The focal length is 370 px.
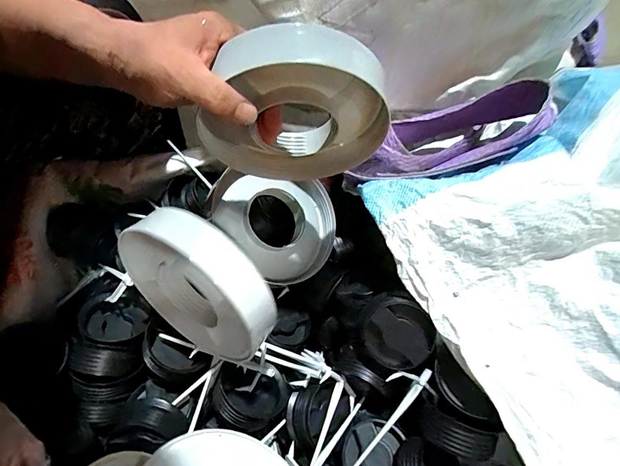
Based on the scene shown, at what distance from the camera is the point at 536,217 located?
312mm

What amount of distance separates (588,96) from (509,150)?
0.124 m

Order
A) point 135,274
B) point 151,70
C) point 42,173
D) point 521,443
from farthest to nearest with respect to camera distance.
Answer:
point 42,173, point 135,274, point 521,443, point 151,70

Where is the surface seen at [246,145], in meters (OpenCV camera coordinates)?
(-0.065, -0.088, 0.371)

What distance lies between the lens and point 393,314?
359 mm

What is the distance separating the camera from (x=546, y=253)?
0.326 meters

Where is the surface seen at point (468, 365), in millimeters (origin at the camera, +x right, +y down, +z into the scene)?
(143, 119, 329)

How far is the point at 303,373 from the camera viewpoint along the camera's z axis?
1.377ft

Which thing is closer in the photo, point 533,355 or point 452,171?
point 533,355

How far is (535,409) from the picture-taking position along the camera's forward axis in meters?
0.304

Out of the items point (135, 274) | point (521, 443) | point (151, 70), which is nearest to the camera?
point (151, 70)

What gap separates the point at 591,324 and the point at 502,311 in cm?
6.6

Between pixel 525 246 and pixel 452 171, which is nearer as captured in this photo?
pixel 525 246

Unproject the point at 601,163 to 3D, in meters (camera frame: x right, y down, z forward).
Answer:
(0.280, -0.067, 0.351)

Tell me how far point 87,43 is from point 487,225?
13.46 inches

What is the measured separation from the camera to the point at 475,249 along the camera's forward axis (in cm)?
33.7

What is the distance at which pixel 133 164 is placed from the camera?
1.661ft

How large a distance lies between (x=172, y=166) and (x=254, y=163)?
17.5 centimetres

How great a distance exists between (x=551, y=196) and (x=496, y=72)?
205 mm

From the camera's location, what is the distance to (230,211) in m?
0.416

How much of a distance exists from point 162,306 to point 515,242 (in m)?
0.343

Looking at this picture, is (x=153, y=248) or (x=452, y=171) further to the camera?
(x=452, y=171)

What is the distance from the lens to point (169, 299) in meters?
0.361
